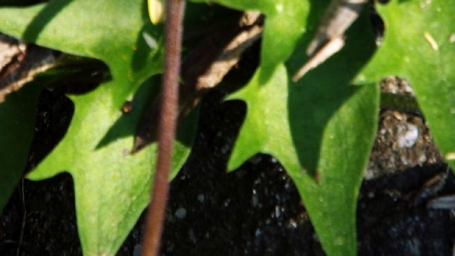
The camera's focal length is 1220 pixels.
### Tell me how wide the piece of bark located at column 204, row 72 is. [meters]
0.006 meters

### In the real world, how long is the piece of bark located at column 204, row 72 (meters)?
0.030 meters

